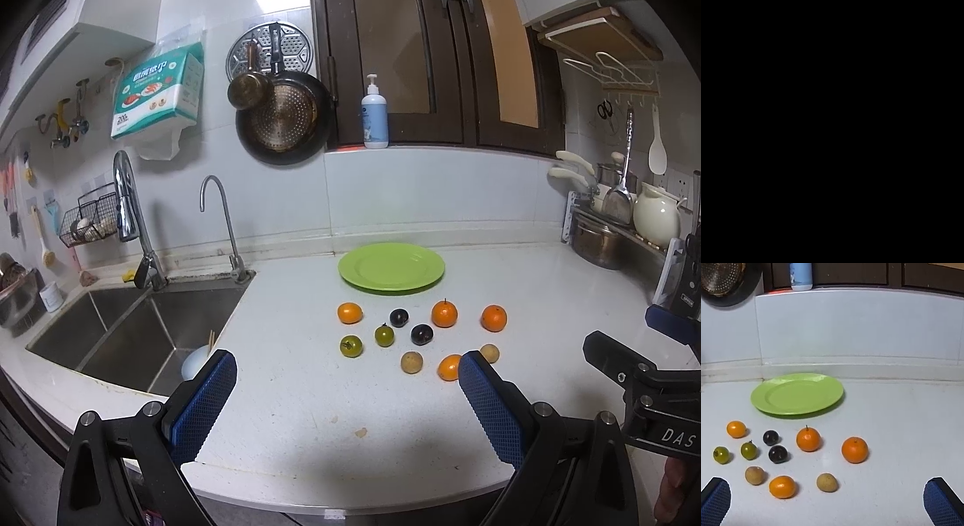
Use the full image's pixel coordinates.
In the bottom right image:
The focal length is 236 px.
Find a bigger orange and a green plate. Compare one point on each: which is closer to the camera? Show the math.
Bigger orange: at (854, 450), depth ≈ 34.7 cm
Green plate: at (797, 395), depth ≈ 57.1 cm
Comparison: 34.7 < 57.1
Answer: bigger orange
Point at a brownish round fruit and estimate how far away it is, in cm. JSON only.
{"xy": [754, 475], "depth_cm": 31.3}
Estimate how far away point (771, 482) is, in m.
0.297
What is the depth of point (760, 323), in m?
0.610
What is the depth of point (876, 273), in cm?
58.0
